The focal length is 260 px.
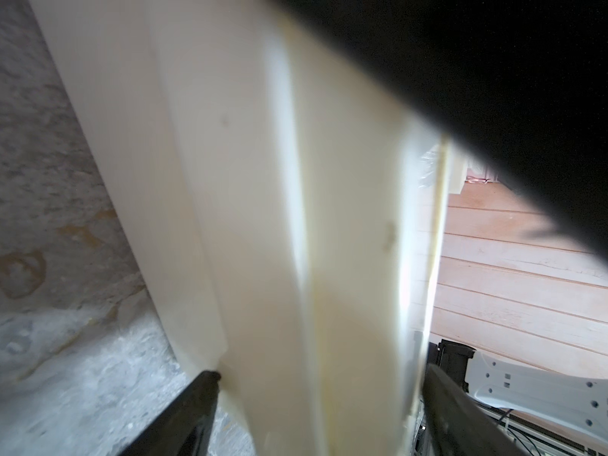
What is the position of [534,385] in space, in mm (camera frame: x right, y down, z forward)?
(294, 188, 303)

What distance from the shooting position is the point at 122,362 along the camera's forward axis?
11.0 centimetres

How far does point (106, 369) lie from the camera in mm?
106

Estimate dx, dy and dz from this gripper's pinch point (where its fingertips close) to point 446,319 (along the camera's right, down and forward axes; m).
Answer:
(0.413, 0.198, 0.625)

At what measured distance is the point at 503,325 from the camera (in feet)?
2.094

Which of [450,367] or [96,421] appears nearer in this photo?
[96,421]

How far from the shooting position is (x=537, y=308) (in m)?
0.592

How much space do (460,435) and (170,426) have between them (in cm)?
7.8

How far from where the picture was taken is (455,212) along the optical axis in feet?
2.220

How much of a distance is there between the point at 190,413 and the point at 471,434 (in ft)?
0.253

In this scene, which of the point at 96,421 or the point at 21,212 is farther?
the point at 96,421

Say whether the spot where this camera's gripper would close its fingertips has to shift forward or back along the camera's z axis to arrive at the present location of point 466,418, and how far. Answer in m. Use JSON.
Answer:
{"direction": "back", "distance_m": 0.030}

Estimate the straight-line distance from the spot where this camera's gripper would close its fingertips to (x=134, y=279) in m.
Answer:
0.084

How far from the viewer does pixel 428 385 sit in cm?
8.5

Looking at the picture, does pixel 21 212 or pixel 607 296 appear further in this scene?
pixel 607 296

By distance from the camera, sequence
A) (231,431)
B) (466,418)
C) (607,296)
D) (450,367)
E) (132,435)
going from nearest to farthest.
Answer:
(466,418), (132,435), (231,431), (450,367), (607,296)

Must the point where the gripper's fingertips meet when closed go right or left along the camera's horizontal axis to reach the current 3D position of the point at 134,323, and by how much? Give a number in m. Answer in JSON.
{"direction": "left", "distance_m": 0.077}

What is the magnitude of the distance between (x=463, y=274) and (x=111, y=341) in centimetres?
77.8

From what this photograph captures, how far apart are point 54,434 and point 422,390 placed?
134mm

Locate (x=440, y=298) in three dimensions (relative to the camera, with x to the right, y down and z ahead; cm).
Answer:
(40.3, 19.4, 72.2)

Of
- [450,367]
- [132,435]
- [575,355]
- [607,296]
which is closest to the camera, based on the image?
[132,435]

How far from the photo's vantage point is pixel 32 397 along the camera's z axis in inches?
3.54

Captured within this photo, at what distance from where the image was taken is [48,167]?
8.7 cm

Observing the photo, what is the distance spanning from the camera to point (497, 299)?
64.0cm

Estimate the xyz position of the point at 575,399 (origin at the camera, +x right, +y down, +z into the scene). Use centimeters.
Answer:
(30.7, 18.0, 26.5)

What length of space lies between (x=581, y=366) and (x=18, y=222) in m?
0.933
